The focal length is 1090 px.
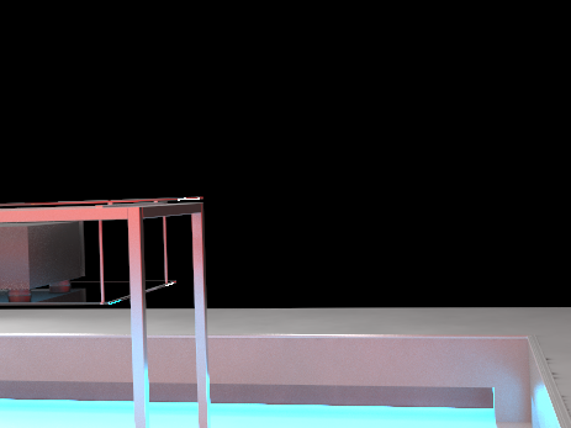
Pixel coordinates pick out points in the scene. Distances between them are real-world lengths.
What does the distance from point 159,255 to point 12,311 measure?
2.10 ft

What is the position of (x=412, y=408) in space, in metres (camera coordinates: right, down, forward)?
(0.39, 0.61, 3.52)

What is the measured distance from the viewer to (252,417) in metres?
3.42

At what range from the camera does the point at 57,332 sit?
362 cm

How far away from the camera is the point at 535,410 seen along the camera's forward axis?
9.73 ft

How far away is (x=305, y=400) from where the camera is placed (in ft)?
11.8

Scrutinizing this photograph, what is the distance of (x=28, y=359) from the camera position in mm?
3553

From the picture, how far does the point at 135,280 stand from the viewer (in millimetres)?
2213

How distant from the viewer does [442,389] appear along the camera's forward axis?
11.6 feet

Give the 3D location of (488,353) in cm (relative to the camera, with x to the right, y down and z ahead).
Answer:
(59, 41, 331)

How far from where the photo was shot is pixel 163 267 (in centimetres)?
430

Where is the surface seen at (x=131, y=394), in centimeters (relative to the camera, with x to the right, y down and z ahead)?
(-53, 61, 371)

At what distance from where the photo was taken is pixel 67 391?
3.74 metres
